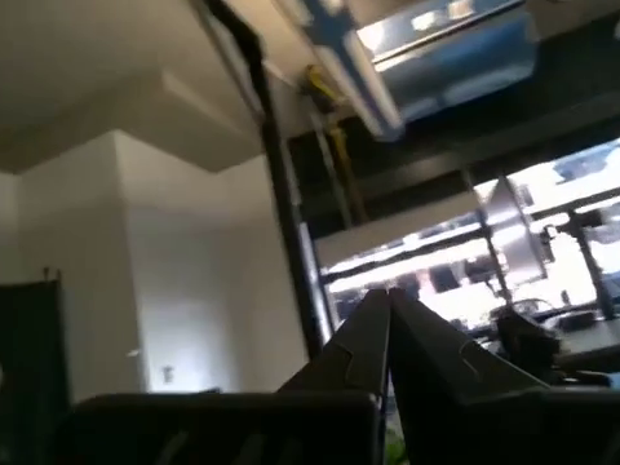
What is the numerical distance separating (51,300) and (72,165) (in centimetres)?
90.4

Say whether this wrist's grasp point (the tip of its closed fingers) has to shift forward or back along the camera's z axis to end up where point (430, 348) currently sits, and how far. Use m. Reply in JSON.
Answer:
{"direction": "back", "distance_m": 0.037}

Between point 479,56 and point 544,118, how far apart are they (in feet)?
3.092

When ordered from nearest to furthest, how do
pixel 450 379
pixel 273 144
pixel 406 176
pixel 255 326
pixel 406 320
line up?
1. pixel 450 379
2. pixel 406 320
3. pixel 273 144
4. pixel 255 326
5. pixel 406 176

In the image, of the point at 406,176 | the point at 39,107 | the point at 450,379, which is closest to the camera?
the point at 450,379

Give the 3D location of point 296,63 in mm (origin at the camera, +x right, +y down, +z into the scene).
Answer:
(-90, -1220, 3056)

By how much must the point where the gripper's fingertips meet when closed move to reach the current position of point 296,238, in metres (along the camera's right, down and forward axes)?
(-0.047, -0.007, 0.777)

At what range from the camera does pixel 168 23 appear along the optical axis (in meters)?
2.379

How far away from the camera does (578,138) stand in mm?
3452

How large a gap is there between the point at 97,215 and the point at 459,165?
280.8cm

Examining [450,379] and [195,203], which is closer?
[450,379]

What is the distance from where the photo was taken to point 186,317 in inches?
114.62

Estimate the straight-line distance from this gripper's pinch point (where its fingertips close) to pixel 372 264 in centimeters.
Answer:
379.5

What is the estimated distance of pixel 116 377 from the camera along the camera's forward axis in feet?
8.523

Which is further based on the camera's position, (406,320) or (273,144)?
(273,144)

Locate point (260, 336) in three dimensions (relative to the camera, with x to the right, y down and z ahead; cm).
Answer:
(-37.7, 81.1, 331.5)

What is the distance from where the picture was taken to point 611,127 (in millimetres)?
3371

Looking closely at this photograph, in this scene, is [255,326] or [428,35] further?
[255,326]

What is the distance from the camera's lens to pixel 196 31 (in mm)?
2464

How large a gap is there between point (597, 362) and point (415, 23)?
2405 millimetres

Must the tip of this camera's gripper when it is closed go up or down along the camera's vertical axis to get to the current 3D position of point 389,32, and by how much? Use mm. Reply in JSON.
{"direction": "up", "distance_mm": 1320}

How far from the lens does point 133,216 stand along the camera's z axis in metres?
2.871

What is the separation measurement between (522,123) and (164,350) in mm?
3274

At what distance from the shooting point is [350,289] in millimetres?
3892

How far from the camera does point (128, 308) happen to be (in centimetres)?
267.0

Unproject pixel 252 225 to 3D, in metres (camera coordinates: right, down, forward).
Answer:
(-0.485, -0.061, 3.702)

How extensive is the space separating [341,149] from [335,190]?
407 mm
